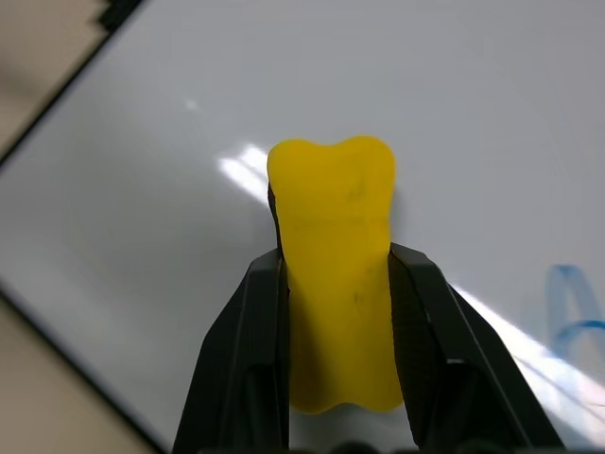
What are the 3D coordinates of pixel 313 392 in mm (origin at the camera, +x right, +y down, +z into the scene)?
(4, 39, 89)

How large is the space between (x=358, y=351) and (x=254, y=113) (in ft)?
0.274

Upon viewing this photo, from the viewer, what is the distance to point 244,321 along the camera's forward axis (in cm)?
6.9

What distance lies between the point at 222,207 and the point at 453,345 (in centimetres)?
8.0

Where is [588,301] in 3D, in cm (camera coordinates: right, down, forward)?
(8.2, 2.1, 10.3)

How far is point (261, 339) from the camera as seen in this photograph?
66 mm

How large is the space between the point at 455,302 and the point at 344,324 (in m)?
0.027

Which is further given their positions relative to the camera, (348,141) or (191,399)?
(348,141)

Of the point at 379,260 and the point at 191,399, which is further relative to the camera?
the point at 379,260

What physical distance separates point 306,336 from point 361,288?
17 millimetres

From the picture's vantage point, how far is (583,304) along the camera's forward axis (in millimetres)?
103

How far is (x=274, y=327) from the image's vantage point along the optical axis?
6.8 cm

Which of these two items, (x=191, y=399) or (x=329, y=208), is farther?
(x=329, y=208)

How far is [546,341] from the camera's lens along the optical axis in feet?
0.336

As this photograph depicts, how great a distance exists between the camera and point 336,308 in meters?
0.089

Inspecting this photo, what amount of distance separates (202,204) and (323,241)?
0.156ft

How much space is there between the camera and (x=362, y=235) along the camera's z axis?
0.093 meters

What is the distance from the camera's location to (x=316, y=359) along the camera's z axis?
0.088 m

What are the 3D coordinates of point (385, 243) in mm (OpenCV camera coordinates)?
(22, 4, 94)

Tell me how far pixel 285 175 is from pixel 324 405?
0.057m

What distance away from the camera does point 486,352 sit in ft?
0.209
